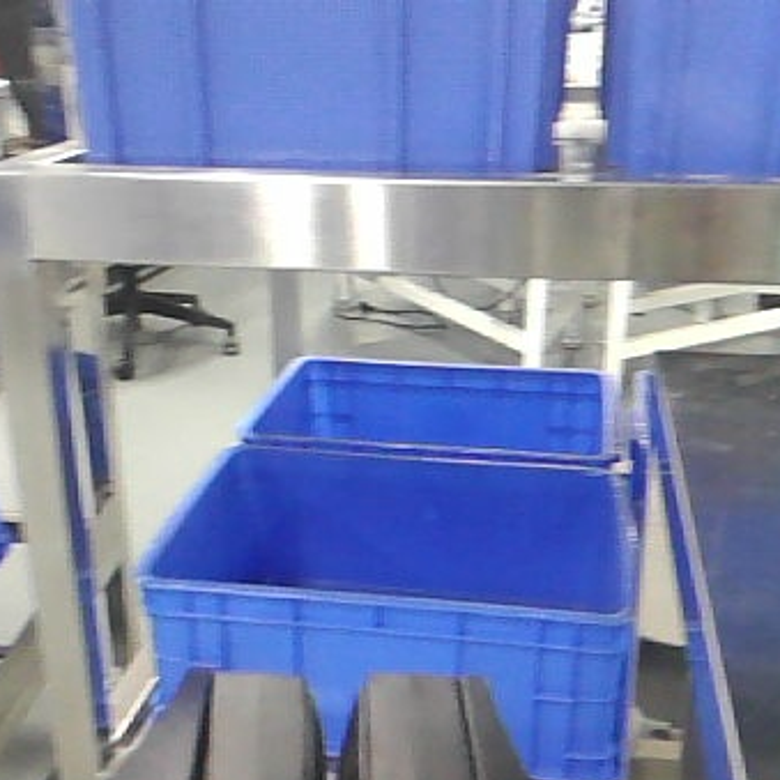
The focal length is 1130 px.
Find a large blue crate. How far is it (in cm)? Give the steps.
Location: (477, 413)
Edges: (262, 401), (616, 419)
Span in pixels = √((616 - 262)² + (419 - 401)²) = 354 px
Real span ≈ 40.0 cm
Depth = focal length · real span / span in pixels = 1130 · 40.0 / 354 = 127.7 cm
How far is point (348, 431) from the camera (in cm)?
137.8
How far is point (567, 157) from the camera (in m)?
0.777
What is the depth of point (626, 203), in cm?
68.7
